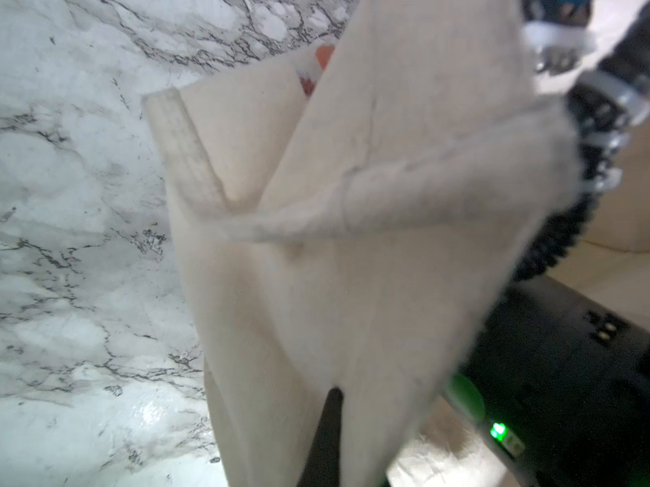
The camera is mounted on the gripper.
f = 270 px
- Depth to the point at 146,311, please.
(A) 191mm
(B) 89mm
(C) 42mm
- A
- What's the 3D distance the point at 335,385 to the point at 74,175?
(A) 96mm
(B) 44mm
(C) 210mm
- C
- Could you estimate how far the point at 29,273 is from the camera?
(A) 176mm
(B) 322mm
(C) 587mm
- A
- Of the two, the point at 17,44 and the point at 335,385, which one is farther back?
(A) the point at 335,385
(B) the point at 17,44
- B
